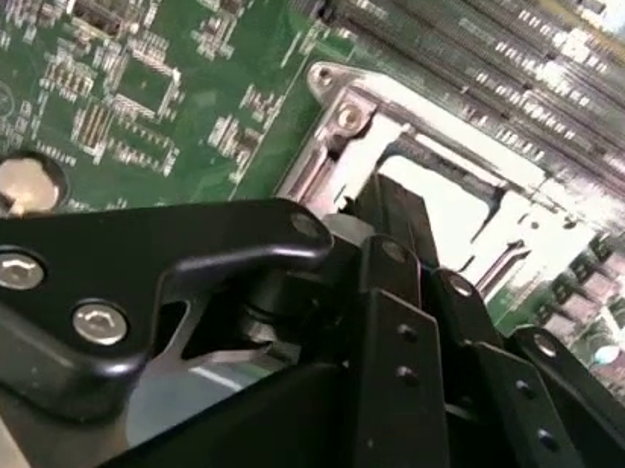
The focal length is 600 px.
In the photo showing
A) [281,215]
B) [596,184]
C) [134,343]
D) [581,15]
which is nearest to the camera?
[134,343]

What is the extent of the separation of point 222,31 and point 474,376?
0.415ft

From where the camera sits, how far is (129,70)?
0.184 metres

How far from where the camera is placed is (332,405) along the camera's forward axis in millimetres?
80

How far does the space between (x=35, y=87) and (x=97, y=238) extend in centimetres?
12.6

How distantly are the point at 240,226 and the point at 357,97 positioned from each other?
3.44 inches

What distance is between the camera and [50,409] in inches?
2.77

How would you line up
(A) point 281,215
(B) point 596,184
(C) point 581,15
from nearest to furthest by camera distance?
(A) point 281,215
(C) point 581,15
(B) point 596,184

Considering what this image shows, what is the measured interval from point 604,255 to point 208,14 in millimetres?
148

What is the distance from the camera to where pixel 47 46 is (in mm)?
183

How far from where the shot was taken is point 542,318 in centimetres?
21.2

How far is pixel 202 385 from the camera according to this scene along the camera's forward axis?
227 mm

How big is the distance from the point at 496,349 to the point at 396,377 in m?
0.028

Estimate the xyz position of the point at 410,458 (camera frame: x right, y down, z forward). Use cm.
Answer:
(1.1, 2.6, 6.7)

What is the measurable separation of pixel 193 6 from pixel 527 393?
13.9 cm

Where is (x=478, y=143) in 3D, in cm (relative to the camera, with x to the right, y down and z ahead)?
(5.1, -2.8, 18.3)

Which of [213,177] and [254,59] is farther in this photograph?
[213,177]

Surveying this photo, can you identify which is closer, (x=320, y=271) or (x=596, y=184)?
(x=320, y=271)

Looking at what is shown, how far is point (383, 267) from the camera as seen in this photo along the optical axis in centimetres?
11.2

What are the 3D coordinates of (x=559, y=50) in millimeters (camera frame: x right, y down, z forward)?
(70, -52, 167)

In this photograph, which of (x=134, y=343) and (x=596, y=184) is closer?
(x=134, y=343)

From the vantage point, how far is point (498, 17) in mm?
164

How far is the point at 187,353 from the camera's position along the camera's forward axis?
0.101 metres
